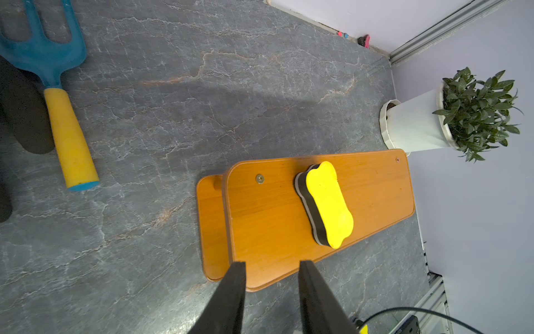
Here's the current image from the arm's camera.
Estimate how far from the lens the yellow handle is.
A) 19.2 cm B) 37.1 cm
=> A) 19.2 cm
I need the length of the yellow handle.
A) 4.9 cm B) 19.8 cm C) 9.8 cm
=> C) 9.8 cm
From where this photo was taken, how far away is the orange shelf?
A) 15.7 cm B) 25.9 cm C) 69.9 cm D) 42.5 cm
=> A) 15.7 cm
